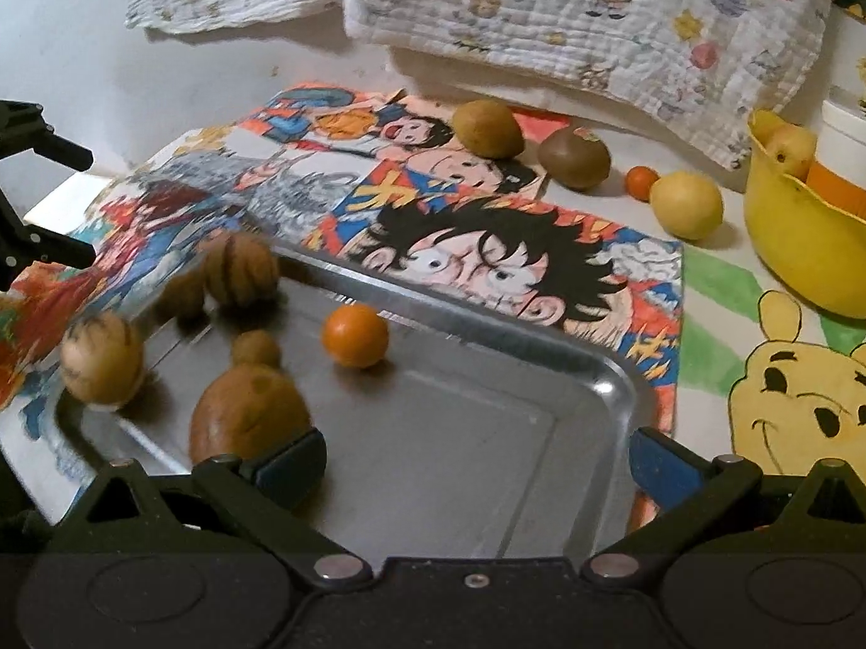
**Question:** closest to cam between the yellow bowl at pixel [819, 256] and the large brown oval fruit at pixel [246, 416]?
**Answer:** That's the large brown oval fruit.

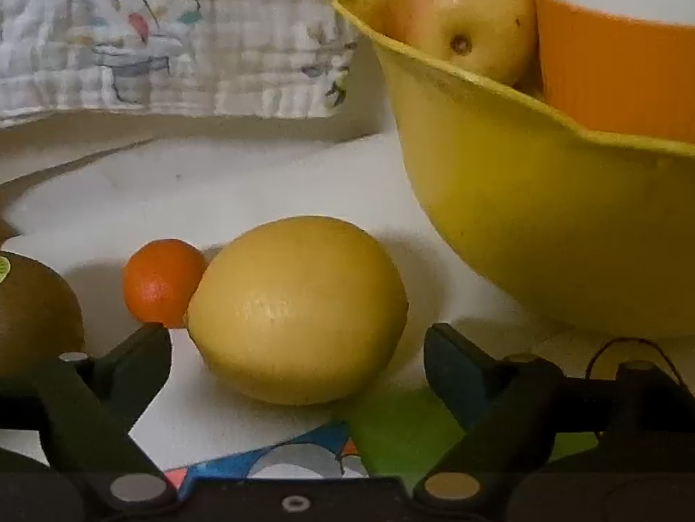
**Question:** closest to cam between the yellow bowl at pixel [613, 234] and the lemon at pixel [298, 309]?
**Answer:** That's the yellow bowl.

